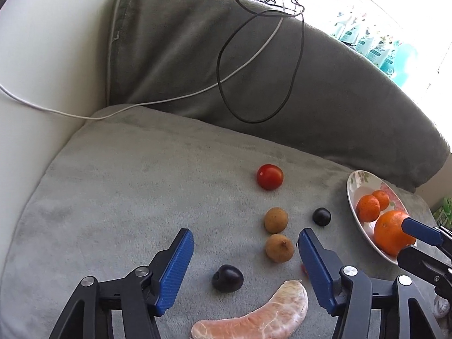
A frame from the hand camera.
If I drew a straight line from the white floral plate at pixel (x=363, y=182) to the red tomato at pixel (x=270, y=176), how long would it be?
~18.4 cm
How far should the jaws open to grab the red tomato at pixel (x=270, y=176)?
~3.2 cm
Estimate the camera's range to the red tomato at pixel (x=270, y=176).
~23.2 cm
